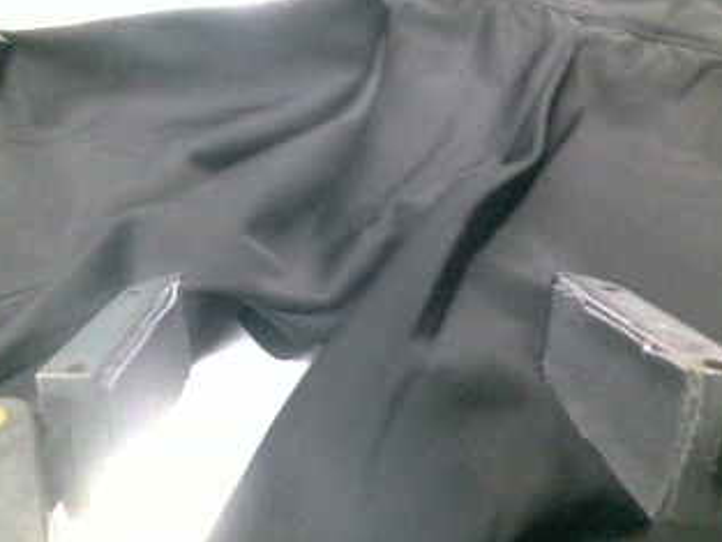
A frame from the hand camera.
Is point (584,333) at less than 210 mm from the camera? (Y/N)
Y
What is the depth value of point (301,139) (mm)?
It's 201 mm away.
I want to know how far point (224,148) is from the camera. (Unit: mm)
Around 199 mm.
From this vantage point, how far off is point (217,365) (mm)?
Estimated at 151 mm.
